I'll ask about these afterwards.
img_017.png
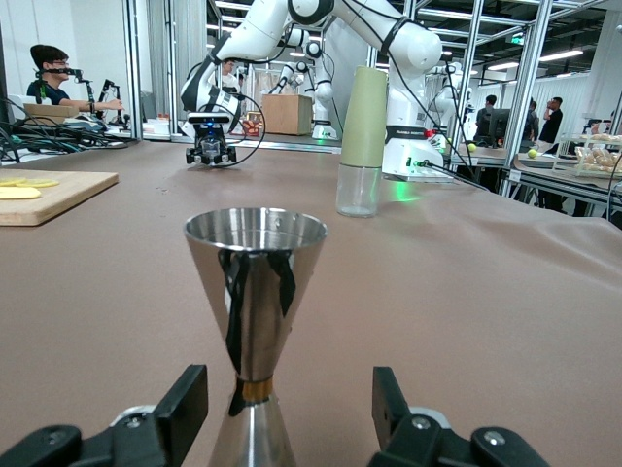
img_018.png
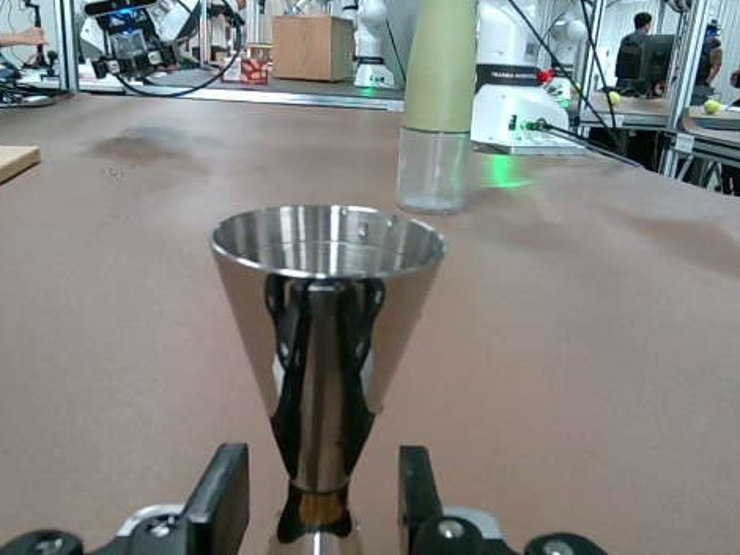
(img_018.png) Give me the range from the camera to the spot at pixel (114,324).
Somewhere near 34.0 centimetres.
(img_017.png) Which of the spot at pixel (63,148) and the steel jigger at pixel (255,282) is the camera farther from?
the spot at pixel (63,148)
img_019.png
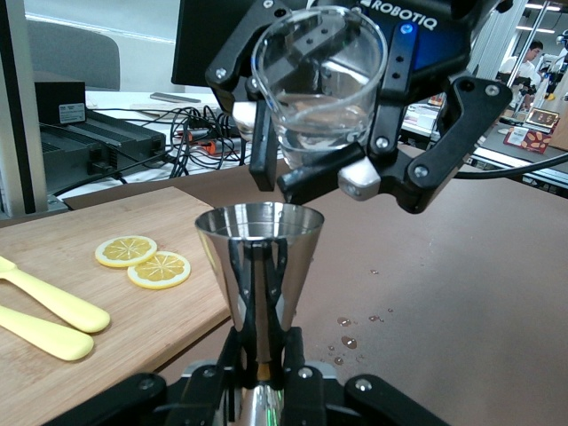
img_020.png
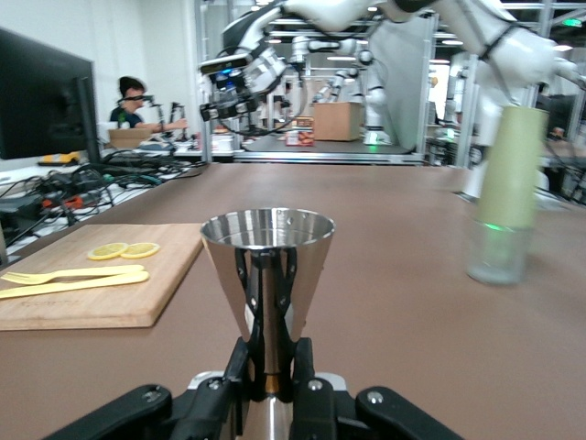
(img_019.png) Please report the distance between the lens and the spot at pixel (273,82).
16.6 centimetres, roughly.
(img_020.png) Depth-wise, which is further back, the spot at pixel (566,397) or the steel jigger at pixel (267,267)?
The spot at pixel (566,397) is more distant.
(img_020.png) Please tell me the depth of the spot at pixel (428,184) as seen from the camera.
Estimated at 123.1 centimetres.
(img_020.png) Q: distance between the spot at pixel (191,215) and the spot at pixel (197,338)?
That's roughly 49.3 centimetres.
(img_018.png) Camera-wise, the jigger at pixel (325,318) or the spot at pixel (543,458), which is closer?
The jigger at pixel (325,318) is the nearer one.
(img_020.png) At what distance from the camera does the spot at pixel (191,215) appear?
82.0 centimetres.
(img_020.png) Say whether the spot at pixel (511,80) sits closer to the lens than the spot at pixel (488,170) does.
Nope.
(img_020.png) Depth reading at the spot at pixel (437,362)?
I'd estimate 33.5 centimetres.
